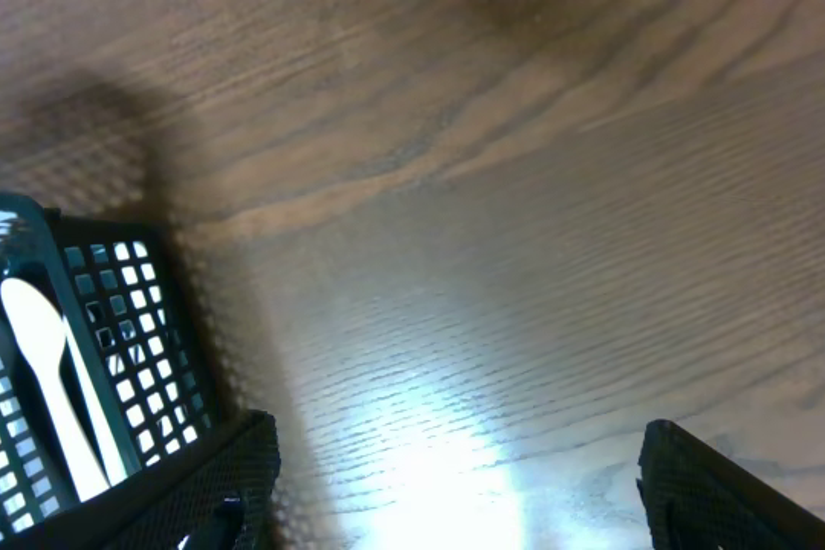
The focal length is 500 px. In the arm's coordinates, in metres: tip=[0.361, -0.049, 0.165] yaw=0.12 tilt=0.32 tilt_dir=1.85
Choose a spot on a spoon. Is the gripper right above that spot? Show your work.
Spoon: pixel (34, 315)
Going straight down, the gripper lands at: (473, 302)
Error right in the image ≈ -0.242 m
Error up in the image ≈ -0.010 m
Image right, in the arm's axes = (cos(yaw), sin(yaw)) = (cos(0.12), sin(0.12)) = (0.993, 0.120)
Image up, in the arm's axes = (-sin(yaw), cos(yaw)) = (-0.120, 0.993)
Move = error right × image right + error up × image up = -0.242 × (0.993, 0.120) + (-0.010) × (-0.120, 0.993) = (-0.239, -0.039) m
Goal = tip + move = (0.361, -0.049) + (-0.239, -0.039) = (0.122, -0.088) m
Length of the move = √((-0.239)² + (-0.039)²) = 0.242 m
Lined up (within 0.02 m)? 0.242 ≥ 0.02, so no
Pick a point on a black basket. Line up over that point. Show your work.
Black basket: pixel (95, 265)
Going straight down, the gripper lands at: (473, 302)
Error right in the image ≈ -0.165 m
Error up in the image ≈ 0.023 m
Image right, in the arm's axes = (cos(yaw), sin(yaw)) = (cos(0.12), sin(0.12)) = (0.993, 0.120)
Image up, in the arm's axes = (-sin(yaw), cos(yaw)) = (-0.120, 0.993)
Move = error right × image right + error up × image up = -0.165 × (0.993, 0.120) + 0.023 × (-0.120, 0.993) = (-0.167, 0.003) m
Goal = tip + move = (0.361, -0.049) + (-0.167, 0.003) = (0.194, -0.046) m
Length of the move = √((-0.167)² + 0.003²) = 0.167 m
Lined up already (within 0.02 m)? 0.167 ≥ 0.02, so no
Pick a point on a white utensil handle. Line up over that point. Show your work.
White utensil handle: pixel (81, 459)
Going straight down, the gripper lands at: (473, 302)
Error right in the image ≈ -0.224 m
Error up in the image ≈ -0.095 m
Image right, in the arm's axes = (cos(yaw), sin(yaw)) = (cos(0.12), sin(0.12)) = (0.993, 0.120)
Image up, in the arm's axes = (-sin(yaw), cos(yaw)) = (-0.120, 0.993)
Move = error right × image right + error up × image up = -0.224 × (0.993, 0.120) + (-0.095) × (-0.120, 0.993) = (-0.211, -0.121) m
Goal = tip + move = (0.361, -0.049) + (-0.211, -0.121) = (0.150, -0.170) m
Length of the move = √((-0.211)² + (-0.121)²) = 0.243 m
Lined up already (within 0.02 m)? 0.243 ≥ 0.02, so no
